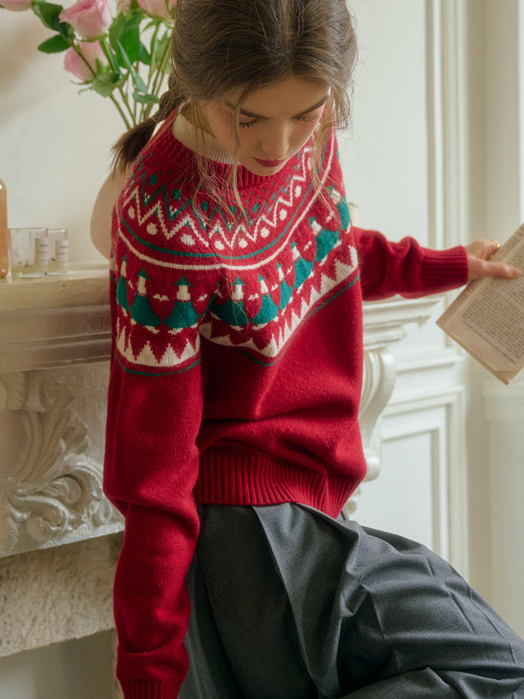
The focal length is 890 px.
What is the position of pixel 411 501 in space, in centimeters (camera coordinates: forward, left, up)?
(211, -35, -36)

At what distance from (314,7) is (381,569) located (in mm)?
626

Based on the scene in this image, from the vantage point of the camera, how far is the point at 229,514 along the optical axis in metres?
1.06

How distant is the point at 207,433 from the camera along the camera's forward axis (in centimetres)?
107

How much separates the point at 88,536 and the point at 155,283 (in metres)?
0.52

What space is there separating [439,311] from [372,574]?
1.12m

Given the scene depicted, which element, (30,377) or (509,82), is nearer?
(30,377)

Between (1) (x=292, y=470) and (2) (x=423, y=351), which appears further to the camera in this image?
(2) (x=423, y=351)

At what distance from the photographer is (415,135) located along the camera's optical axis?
2031 mm

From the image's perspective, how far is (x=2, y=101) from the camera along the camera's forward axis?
138 centimetres

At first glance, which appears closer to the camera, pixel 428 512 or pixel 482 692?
pixel 482 692

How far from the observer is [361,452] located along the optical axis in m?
1.18

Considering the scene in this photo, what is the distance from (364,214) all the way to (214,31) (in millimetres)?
1072

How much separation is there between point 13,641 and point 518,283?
37.0 inches

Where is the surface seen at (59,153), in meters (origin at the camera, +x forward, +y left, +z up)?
(1.45, 0.33, 0.32)

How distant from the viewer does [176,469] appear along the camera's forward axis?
969mm

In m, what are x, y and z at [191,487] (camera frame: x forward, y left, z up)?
(0.99, 0.08, -0.15)

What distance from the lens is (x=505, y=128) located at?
6.82 ft

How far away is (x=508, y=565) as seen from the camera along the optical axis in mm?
2190

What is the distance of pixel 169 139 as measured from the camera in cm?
101

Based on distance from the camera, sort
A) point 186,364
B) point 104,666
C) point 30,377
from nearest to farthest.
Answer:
point 186,364 < point 30,377 < point 104,666

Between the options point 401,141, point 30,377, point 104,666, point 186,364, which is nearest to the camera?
point 186,364

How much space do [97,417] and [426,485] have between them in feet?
3.53
